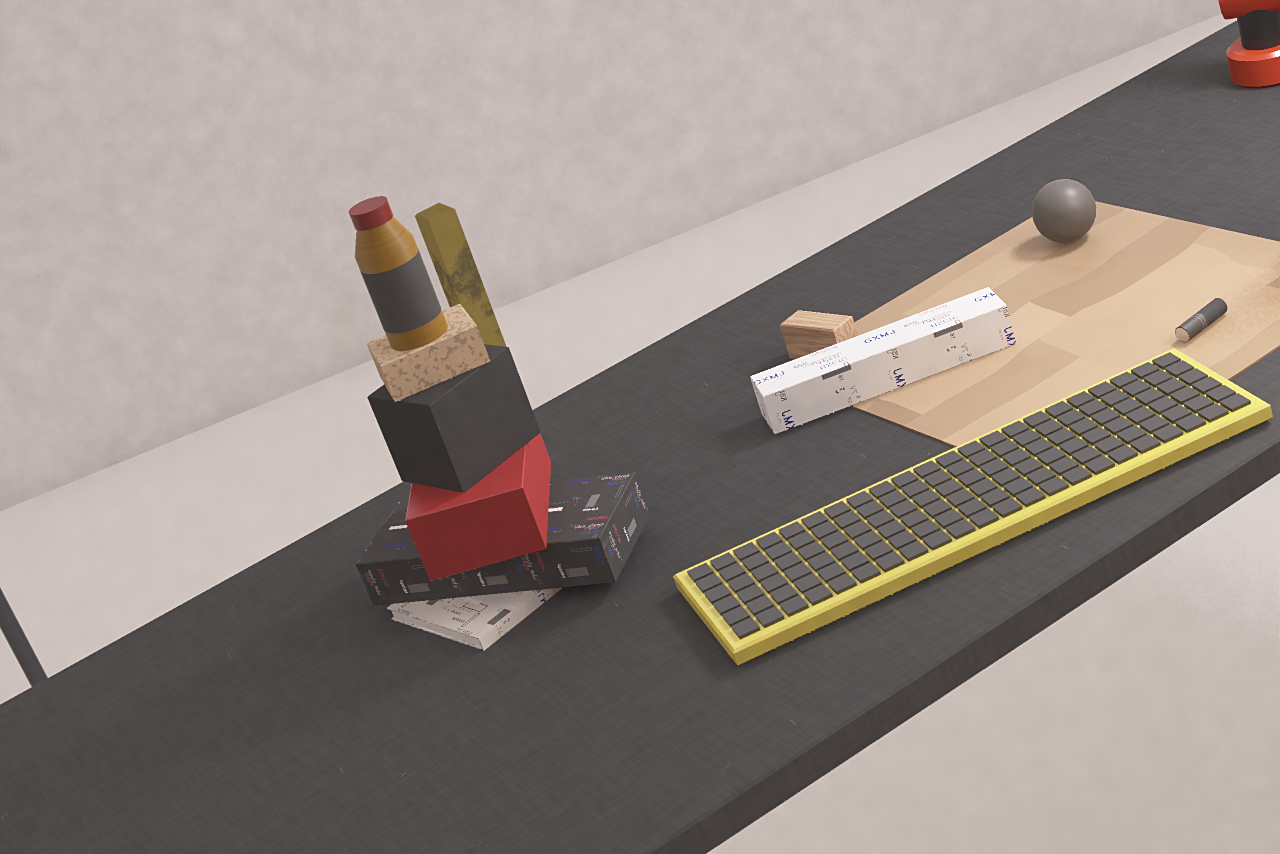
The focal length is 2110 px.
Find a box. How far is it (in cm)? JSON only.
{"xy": [883, 360], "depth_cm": 173.8}
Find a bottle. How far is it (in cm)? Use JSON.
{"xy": [395, 276], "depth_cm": 153.9}
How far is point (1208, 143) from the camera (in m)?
1.995
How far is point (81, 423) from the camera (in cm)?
450.8
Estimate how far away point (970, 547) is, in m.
1.490
